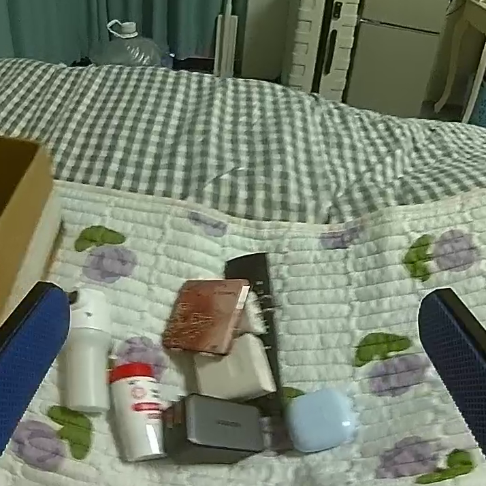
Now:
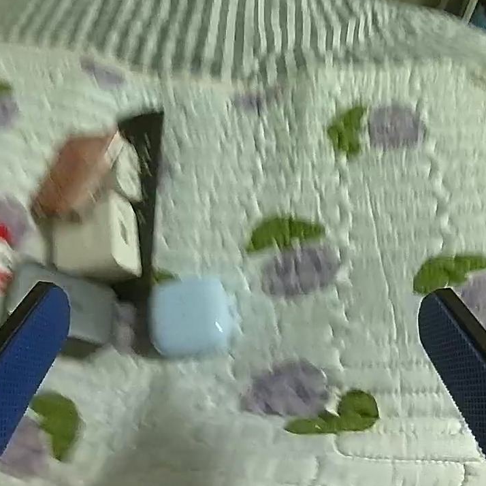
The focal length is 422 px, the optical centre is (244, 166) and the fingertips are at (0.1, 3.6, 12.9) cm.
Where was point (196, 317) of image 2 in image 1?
[328, 419]
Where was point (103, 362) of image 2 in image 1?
[252, 464]
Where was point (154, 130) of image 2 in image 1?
[262, 274]
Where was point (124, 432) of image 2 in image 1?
out of view
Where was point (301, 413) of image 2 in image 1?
[422, 472]
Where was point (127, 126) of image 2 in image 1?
[235, 270]
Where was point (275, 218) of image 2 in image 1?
[373, 336]
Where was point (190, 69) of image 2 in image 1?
[281, 214]
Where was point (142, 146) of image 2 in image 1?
[256, 288]
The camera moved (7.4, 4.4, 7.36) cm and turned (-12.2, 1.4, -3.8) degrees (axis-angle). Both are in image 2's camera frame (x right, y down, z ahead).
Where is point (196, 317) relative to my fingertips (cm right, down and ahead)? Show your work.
Same point in image 1: (328, 419)
Lens distortion: too large to triangulate
Depth by eye ≈ 24.1 cm
Right of the camera ≈ -2.9 cm
Down from the camera ≈ 9.1 cm
Offset = (right, down, depth) - fingertips = (-2.9, 9.1, 24.1) - (0.1, 3.6, 12.9) = (-3.0, 5.5, 11.2) cm
If I closed now, would that point be between the fingertips? no
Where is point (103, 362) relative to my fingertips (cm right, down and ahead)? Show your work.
Same point in image 1: (252, 464)
Lens distortion: too large to triangulate
Depth by eye ≈ 22.9 cm
Right of the camera ≈ -8.7 cm
Down from the camera ≈ 12.0 cm
Offset = (right, down, depth) - fingertips = (-8.7, 12.0, 22.9) - (0.1, 3.6, 12.9) = (-8.8, 8.4, 10.0) cm
If I closed now, would that point be between the fingertips? no
